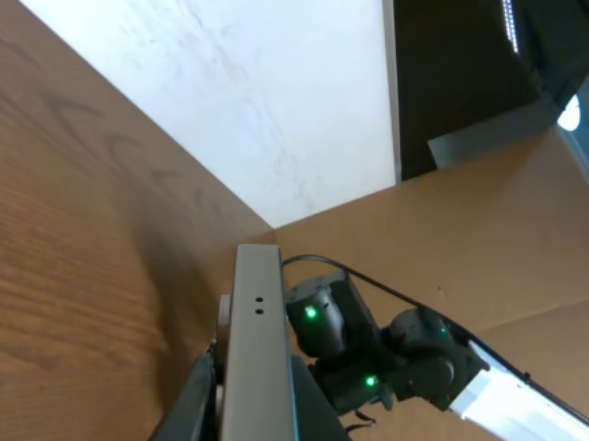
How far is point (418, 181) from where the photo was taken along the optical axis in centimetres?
120.7

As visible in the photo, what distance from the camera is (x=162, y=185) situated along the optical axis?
0.623 m

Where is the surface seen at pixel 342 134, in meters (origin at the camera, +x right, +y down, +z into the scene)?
(0.094, -0.171, 0.899)

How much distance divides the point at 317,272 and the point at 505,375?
814 millimetres

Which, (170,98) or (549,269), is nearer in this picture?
(170,98)

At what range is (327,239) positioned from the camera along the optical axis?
1.230 metres

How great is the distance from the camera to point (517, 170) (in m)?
1.136

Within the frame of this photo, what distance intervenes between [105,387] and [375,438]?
828 millimetres

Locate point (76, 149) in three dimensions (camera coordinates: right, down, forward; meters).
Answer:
(-0.221, -0.072, 0.439)

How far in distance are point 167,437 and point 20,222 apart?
331 mm

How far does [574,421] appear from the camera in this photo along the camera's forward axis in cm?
40.4

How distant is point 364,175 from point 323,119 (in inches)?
12.76

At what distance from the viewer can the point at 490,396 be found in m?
0.393

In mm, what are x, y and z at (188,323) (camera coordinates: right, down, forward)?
(-135, 130, 558)

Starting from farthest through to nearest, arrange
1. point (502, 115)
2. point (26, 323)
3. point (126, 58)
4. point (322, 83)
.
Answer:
point (502, 115) → point (322, 83) → point (126, 58) → point (26, 323)

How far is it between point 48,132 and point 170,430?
0.416 meters

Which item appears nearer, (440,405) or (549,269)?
(440,405)

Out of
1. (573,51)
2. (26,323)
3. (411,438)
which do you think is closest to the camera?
(26,323)

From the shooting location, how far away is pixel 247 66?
63.1 centimetres

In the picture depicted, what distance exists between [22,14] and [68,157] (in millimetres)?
155

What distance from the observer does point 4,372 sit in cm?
27.0

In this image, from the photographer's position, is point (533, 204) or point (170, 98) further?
point (533, 204)

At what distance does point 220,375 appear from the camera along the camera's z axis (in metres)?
0.083
